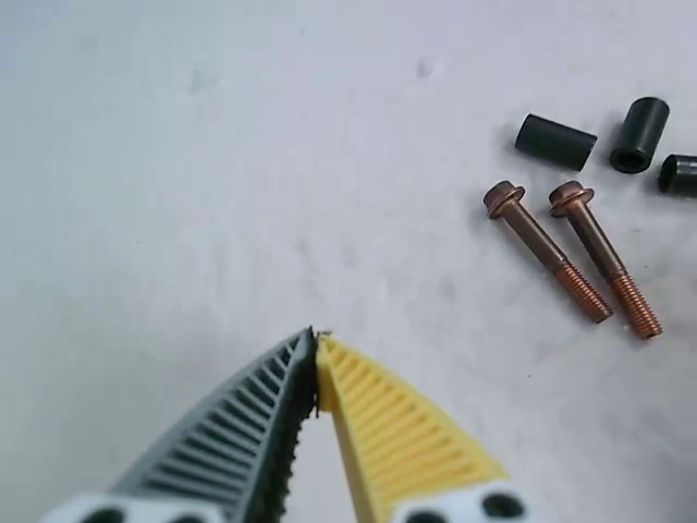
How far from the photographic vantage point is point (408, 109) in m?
0.278

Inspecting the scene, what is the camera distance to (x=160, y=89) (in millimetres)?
315

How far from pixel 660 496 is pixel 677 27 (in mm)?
258

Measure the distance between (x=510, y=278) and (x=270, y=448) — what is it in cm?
16.2

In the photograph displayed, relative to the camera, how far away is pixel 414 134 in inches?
10.59

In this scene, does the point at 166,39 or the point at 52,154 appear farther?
the point at 166,39

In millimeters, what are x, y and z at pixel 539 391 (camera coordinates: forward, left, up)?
(200, -77, -52)

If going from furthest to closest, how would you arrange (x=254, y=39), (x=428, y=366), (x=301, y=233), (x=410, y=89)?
(x=254, y=39)
(x=410, y=89)
(x=301, y=233)
(x=428, y=366)

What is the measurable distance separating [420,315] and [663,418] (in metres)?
0.101

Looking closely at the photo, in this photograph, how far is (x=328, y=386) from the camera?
0.369 ft

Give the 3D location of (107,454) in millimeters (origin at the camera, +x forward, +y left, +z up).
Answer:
(211, 103, -82)

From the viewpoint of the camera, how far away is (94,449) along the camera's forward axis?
213 millimetres

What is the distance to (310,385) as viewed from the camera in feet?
0.381

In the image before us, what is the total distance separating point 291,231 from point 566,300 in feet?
0.436

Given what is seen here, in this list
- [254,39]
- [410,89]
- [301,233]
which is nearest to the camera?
[301,233]

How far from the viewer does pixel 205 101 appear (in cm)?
30.4

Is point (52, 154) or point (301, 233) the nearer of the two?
point (301, 233)

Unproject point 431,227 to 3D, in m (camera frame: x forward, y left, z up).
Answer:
(0.240, -0.040, 0.017)

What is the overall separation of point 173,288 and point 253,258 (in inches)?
1.64

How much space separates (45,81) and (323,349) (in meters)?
0.330

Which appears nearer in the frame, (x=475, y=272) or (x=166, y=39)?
(x=475, y=272)

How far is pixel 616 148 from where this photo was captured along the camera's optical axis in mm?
233

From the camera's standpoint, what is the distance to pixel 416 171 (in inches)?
10.10
